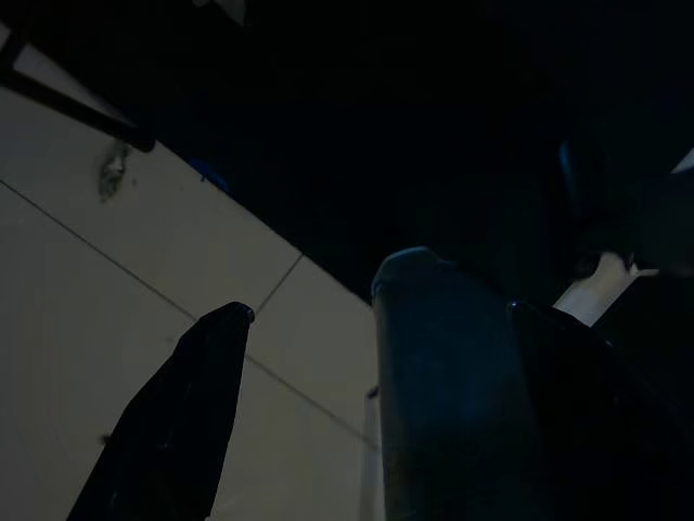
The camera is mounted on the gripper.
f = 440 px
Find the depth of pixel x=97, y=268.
79.2 cm
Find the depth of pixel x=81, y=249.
78.5 cm
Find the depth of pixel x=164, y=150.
74.0 cm
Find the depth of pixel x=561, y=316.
9.7 cm
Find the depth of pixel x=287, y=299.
80.1 cm
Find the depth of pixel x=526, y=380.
10.3 cm
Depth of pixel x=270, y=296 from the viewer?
80.1 cm
